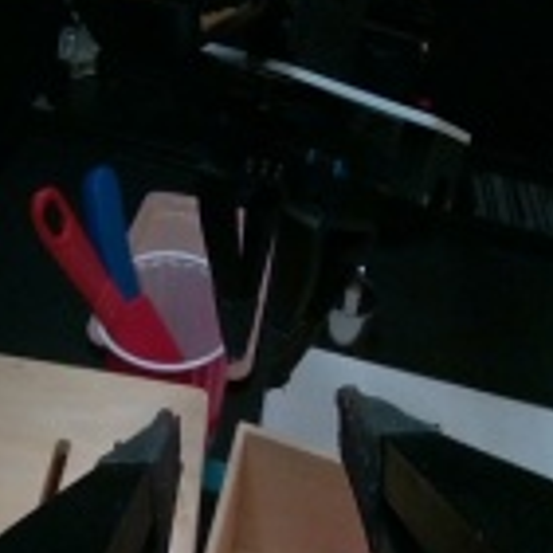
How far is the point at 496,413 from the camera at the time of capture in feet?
1.657

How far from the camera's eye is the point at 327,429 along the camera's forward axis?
1.549 ft

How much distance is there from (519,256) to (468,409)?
211mm

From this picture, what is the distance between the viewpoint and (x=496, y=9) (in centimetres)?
73.0

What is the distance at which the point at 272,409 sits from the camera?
0.477 m

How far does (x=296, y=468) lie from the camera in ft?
1.139

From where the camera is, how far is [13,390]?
1.052ft

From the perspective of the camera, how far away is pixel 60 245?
345 millimetres

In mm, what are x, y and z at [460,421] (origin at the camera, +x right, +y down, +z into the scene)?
(147, 88, 495)

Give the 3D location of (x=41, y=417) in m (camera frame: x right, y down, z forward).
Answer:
(-0.122, 0.055, 0.311)

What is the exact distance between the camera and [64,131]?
699 millimetres

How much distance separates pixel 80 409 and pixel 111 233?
98 millimetres

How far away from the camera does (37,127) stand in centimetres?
69.8

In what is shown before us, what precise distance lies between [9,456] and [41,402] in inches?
1.22

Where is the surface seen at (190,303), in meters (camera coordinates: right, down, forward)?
(-0.060, 0.015, 0.429)
